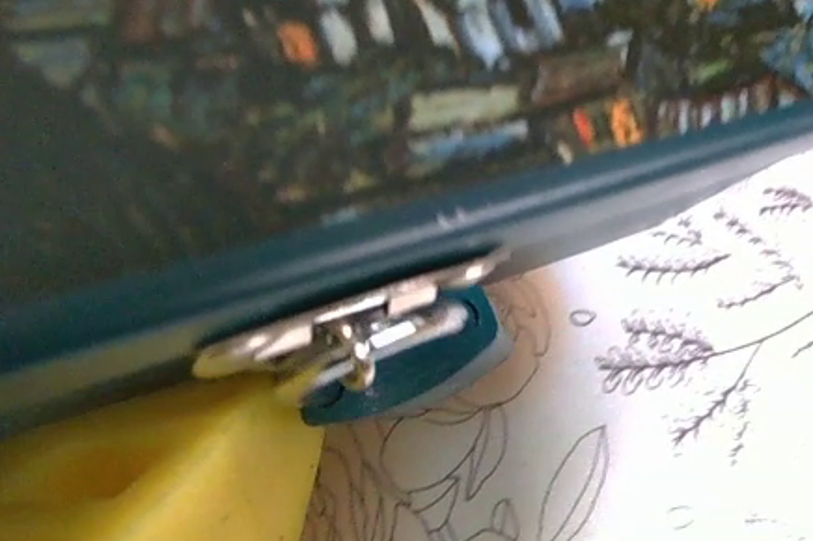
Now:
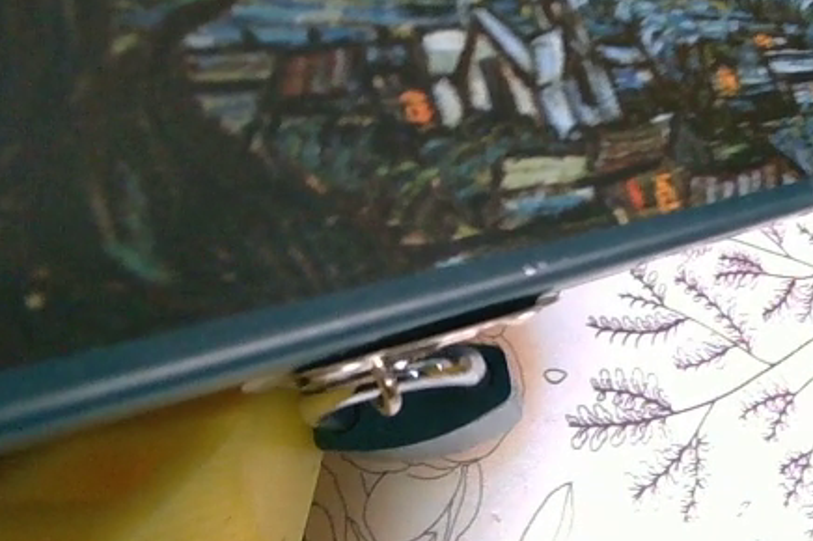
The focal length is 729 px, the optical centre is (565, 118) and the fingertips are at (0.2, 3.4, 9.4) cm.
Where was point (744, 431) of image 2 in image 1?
[798, 371]
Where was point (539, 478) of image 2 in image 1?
[568, 422]
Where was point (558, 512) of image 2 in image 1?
[590, 456]
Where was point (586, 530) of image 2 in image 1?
[623, 475]
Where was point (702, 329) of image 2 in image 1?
[746, 265]
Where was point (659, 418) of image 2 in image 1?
[699, 359]
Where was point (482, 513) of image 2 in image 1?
[507, 458]
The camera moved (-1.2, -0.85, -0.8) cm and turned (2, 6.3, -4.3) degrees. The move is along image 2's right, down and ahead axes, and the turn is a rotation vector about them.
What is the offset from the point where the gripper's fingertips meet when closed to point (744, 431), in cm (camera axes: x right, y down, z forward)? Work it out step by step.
Same point in image 1: (798, 371)
Lens distortion: small
Without the rotation = (798, 371) rotated by (-2, -6.3, 4.3) degrees = (695, 406)
Shift in x = 695 - 744 = -49 px
Pixels from centre = 695 - 565 = 130 px
Depth = (focal length · move right - pixels from centre · move ahead) / shift = (729 · (-1.2) - 130 · (-0.8)) / (-49) = (-874.8 - (-104)) / (-49) = -770.8 / (-49) = 15.7 cm
Right of the camera = (x - centre x) · depth / focal length = (744 - 565) · 15.7 / 729 = 3.9 cm
Down from the camera = (y - centre y) · depth / focal length = (431 - 118) · 15.7 / 729 = 6.7 cm
Offset = (right, down, depth) - fingertips = (3.9, 6.7, 15.7) - (0.2, 3.4, 9.4) = (3.7, 3.3, 6.3) cm
Between the fingers? no
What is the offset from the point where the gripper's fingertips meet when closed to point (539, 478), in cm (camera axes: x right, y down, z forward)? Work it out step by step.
Same point in image 1: (568, 422)
Lens distortion: small
Without the rotation = (568, 422) rotated by (-2, -6.3, 4.3) degrees = (463, 451)
Shift in x = 463 - 539 = -76 px
Pixels from centre = 463 - 565 = -102 px
Depth = (focal length · move right - pixels from centre · move ahead) / shift = (729 · (-1.2) - (-102) · (-0.8)) / (-76) = (-874.8 - 81.6) / (-76) = -956.4 / (-76) = 12.6 cm
Right of the camera = (x - centre x) · depth / focal length = (539 - 565) · 12.6 / 729 = -0.4 cm
Down from the camera = (y - centre y) · depth / focal length = (478 - 118) · 12.6 / 729 = 6.2 cm
Offset = (right, down, depth) - fingertips = (-0.4, 6.2, 12.6) - (0.2, 3.4, 9.4) = (-0.6, 2.8, 3.2) cm
Between the fingers? no
